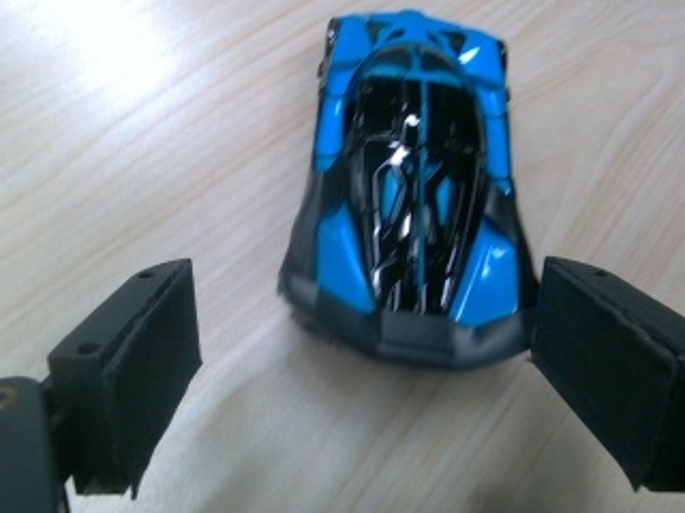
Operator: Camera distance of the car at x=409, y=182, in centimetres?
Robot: Somewhere near 13.0 centimetres.
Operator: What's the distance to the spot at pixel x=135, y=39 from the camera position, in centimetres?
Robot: That's 19.3 centimetres.
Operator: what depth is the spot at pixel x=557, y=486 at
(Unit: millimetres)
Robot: Depth: 127 millimetres.
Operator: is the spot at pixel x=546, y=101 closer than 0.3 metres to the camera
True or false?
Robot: True
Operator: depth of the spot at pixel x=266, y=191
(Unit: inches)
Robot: Close to 6.4 inches.
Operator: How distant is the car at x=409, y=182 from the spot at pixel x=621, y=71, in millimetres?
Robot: The distance is about 144 millimetres.
